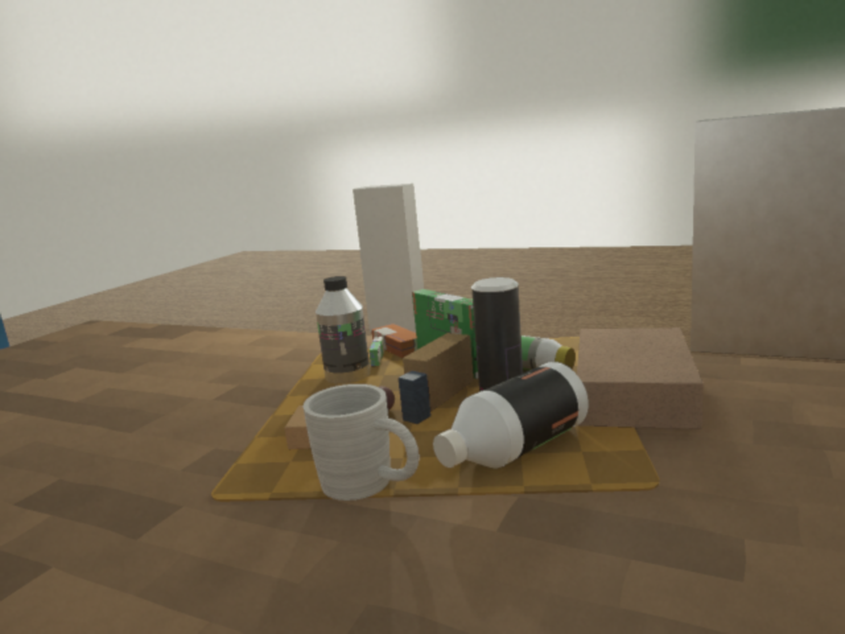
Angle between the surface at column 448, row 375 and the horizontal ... 90 degrees
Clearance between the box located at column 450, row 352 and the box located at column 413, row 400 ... 0.8 cm
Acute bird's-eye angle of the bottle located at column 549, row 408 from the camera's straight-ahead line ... 52 degrees
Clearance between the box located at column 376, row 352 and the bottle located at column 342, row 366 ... 0.8 cm
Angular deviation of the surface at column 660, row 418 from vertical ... 0 degrees
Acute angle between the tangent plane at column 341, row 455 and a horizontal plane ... 87 degrees
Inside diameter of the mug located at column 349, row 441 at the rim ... 6.4 cm
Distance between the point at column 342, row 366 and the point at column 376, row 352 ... 6.9 cm
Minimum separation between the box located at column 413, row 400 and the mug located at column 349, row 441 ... 8.7 cm
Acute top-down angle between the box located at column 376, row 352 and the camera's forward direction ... 5 degrees
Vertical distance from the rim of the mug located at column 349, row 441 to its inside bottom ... 8.0 cm
